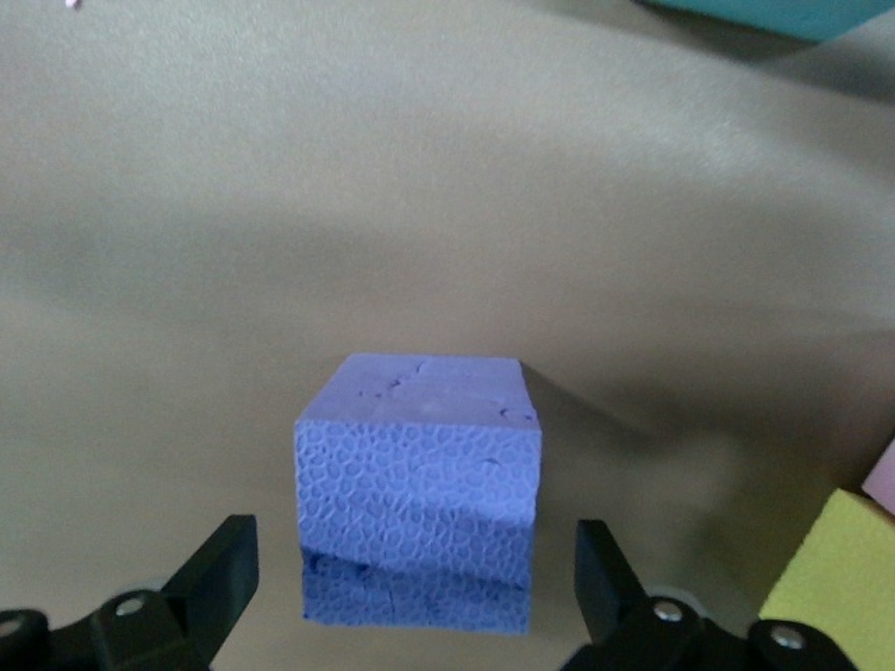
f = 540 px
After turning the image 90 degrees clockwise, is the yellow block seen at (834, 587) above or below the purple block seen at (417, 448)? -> Below.
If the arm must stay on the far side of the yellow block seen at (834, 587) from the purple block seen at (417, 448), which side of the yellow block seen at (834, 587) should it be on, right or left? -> Right.
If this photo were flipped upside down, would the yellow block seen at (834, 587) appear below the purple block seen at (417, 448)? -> No.
